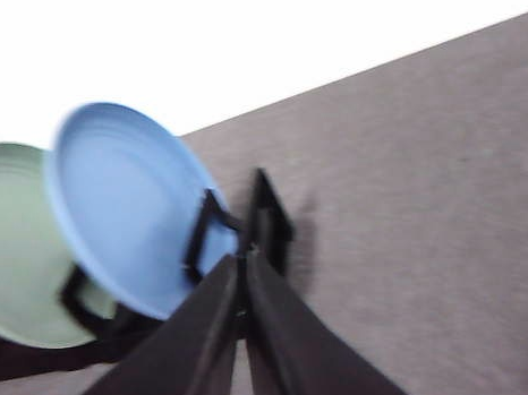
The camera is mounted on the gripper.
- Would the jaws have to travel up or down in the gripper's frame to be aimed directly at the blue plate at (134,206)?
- You'd move down.
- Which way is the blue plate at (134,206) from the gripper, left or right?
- Looks like left.
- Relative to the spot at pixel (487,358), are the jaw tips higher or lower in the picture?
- The jaw tips are higher in the picture.
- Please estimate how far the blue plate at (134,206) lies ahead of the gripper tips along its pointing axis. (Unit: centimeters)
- Around 28 cm to go.
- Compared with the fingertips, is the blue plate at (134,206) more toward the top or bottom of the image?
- The blue plate at (134,206) is closer to the top edge than the fingertips.
